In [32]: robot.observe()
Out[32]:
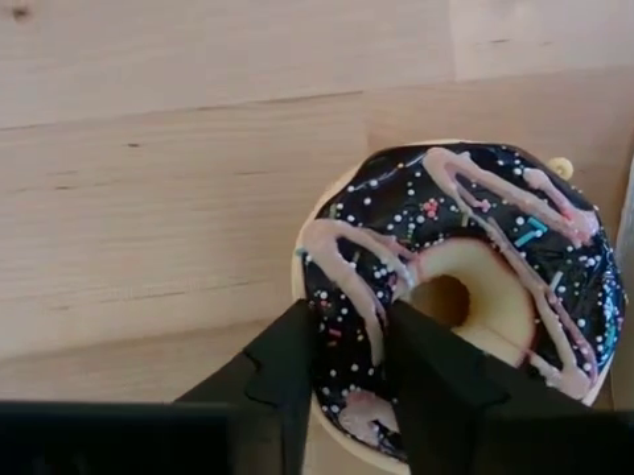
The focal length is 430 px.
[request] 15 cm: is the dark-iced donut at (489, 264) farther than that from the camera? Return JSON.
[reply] {"result": false}
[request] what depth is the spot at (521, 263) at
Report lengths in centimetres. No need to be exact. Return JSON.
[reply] {"result_cm": 9}
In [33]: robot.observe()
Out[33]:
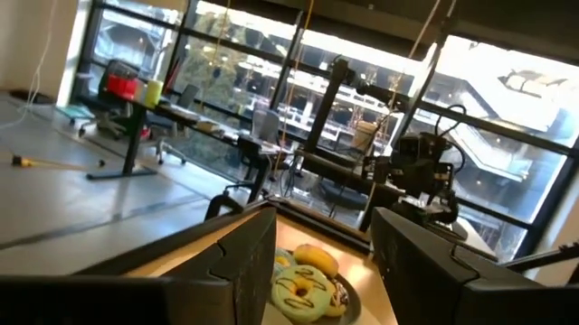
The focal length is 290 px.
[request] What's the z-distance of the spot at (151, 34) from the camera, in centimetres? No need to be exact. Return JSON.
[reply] {"result_cm": 408}
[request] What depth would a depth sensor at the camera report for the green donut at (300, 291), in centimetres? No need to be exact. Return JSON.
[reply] {"result_cm": 42}
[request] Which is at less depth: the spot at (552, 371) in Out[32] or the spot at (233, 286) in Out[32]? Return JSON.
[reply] {"result": "spot at (552, 371) in Out[32]"}
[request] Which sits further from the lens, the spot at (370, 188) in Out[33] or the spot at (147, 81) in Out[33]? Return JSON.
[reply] {"result": "spot at (147, 81) in Out[33]"}
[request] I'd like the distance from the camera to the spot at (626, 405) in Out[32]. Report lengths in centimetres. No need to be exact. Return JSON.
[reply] {"result_cm": 12}
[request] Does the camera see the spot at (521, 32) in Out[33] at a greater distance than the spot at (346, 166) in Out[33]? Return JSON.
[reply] {"result": true}
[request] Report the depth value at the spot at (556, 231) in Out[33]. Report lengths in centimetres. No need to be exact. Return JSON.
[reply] {"result_cm": 284}
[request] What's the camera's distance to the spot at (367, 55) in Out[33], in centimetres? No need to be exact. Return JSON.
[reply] {"result_cm": 337}
